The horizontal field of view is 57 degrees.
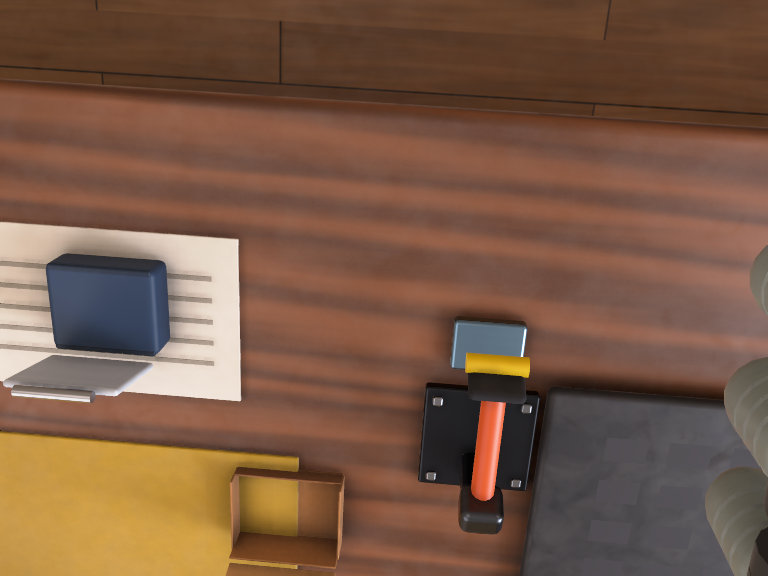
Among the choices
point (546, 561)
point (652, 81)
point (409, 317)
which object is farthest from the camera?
point (652, 81)

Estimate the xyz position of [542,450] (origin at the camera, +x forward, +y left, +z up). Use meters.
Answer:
(0.809, -0.181, -0.185)

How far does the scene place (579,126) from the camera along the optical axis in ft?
2.327

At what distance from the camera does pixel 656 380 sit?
0.797 meters

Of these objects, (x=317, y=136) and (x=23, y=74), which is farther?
(x=23, y=74)

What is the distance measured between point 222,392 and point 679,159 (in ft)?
1.841

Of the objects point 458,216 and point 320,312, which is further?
point 320,312

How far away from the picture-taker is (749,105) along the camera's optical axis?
1393mm

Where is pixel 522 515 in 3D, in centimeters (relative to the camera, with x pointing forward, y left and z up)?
(87.2, -17.0, -27.9)

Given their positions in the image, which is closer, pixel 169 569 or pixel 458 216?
pixel 458 216

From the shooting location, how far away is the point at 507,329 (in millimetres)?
769

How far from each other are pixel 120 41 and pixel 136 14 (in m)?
0.064

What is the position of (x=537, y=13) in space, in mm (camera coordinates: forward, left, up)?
(1362, -294, 526)

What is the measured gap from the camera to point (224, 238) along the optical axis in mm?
770

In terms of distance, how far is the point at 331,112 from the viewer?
0.721 meters

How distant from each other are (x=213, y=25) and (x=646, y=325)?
3.455ft

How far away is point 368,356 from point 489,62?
32.16 inches

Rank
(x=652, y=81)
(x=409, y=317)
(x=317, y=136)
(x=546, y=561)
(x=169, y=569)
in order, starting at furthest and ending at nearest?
(x=652, y=81) > (x=169, y=569) > (x=546, y=561) > (x=409, y=317) > (x=317, y=136)

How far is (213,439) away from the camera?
0.865m

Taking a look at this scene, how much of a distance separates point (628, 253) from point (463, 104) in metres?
0.764

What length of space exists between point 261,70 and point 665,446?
3.448ft

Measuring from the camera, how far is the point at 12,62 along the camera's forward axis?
146.3 cm

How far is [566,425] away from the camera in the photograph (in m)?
0.793
